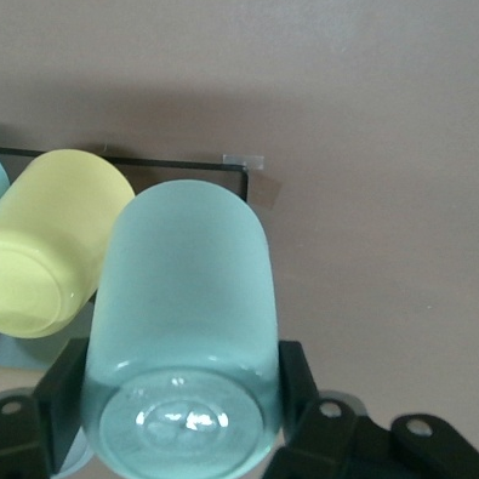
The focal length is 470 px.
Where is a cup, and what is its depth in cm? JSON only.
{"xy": [182, 403], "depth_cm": 12.3}
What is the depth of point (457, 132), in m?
0.34
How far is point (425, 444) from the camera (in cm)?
9.9
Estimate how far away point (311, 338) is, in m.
0.40
